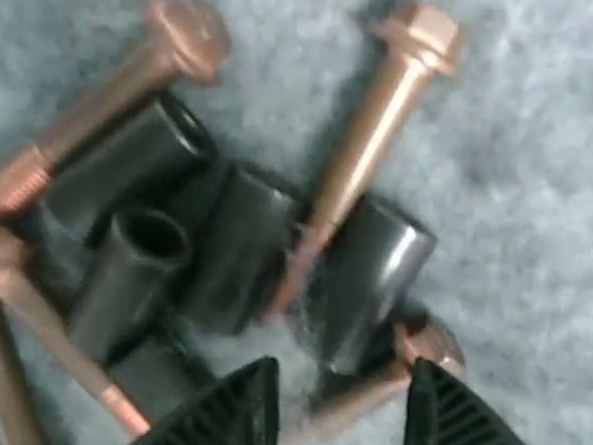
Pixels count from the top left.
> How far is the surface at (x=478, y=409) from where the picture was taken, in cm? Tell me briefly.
About 10.4 cm.
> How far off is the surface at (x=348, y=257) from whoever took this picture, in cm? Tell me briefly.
Looks like 12.6 cm.
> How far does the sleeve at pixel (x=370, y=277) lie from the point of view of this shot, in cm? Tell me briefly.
Around 12.4 cm.
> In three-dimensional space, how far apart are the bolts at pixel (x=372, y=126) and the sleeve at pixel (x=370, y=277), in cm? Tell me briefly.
Roughly 3.0 cm in a straight line.
